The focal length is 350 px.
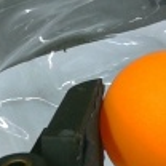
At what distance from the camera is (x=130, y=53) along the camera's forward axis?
37.4 cm

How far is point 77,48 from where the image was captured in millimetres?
380

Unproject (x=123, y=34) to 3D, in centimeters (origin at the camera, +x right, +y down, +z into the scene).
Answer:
(4.6, -5.4, 38.7)

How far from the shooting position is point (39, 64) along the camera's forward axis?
0.37 meters

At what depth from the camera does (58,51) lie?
0.38m

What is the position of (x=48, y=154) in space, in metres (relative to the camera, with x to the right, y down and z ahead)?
(-0.007, 0.014, 0.072)

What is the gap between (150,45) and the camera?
1.245 feet

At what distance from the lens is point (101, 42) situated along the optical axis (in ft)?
1.25

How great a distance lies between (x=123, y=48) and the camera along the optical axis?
0.38m

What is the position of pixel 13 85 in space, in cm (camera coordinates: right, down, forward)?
(-6.7, 0.2, 36.2)

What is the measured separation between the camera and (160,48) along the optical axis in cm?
37.7

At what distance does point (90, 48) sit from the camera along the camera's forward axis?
0.38m
